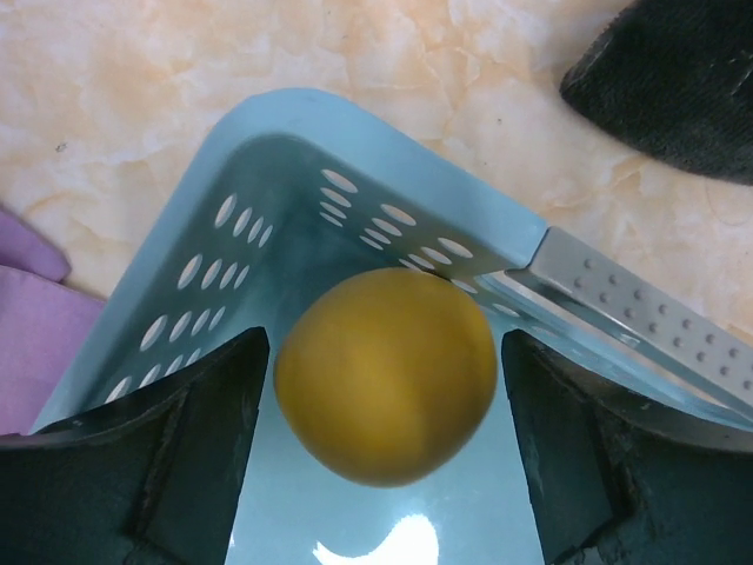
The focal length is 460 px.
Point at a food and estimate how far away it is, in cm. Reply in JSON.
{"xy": [385, 370], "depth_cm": 11.4}
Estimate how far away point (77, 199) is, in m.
0.158
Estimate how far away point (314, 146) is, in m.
0.085
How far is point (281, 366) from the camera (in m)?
0.128
